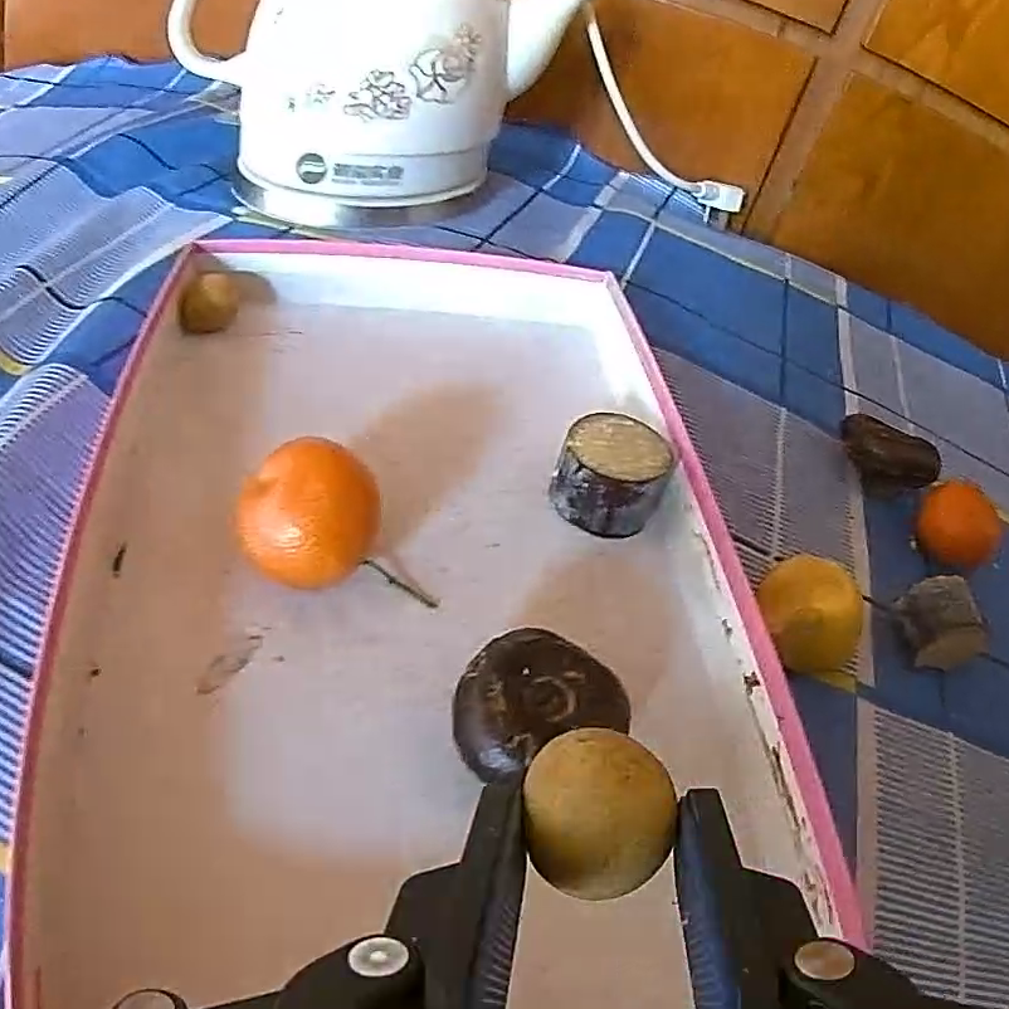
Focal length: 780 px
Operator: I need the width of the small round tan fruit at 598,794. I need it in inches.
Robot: Edge to edge, the small round tan fruit at 598,794 spans 0.9 inches.
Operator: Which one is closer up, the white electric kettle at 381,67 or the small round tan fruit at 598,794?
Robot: Between the white electric kettle at 381,67 and the small round tan fruit at 598,794, the one that comes first in depth is the small round tan fruit.
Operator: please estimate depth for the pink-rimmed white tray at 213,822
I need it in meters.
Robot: Measured from the camera, the pink-rimmed white tray at 213,822 is 0.167 meters away.
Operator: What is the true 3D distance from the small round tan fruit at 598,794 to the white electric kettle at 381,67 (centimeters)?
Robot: The 3D distance between the small round tan fruit at 598,794 and the white electric kettle at 381,67 comes to 36.1 centimeters.
